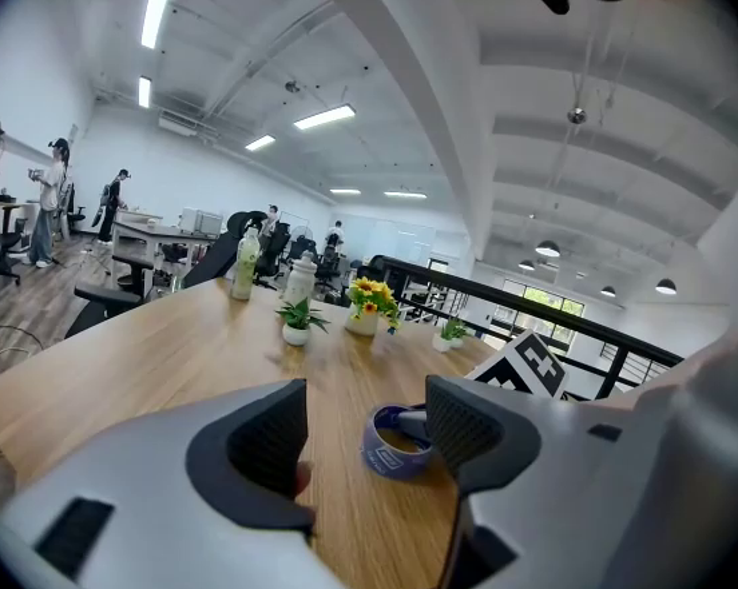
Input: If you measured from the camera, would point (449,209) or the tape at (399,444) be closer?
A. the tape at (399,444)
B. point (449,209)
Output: A. the tape at (399,444)
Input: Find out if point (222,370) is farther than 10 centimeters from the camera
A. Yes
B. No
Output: A. Yes
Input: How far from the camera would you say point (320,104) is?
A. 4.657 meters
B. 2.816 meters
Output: B. 2.816 meters
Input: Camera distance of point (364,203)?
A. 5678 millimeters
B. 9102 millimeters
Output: A. 5678 millimeters
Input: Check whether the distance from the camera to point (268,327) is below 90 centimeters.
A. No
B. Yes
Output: B. Yes
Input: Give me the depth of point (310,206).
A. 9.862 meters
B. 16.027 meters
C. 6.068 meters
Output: C. 6.068 meters
